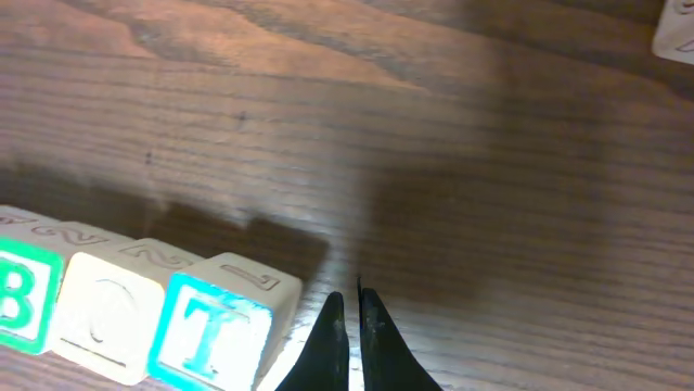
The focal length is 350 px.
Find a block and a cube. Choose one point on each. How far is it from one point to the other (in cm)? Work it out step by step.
Block: pixel (119, 273), depth ≈ 9.6 cm
Cube: pixel (29, 264), depth ≈ 9.9 cm
Offset in the image plane ≈ 2.8 cm
Depth offset = 9.9 − 9.6 = 0.3 cm
Total distance = √(offset in the image plane² + depth offset²) = √(2.8² + 0.3²) = 2.8 cm
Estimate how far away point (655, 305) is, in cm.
10.4
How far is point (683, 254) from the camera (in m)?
0.103
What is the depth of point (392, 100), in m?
0.115
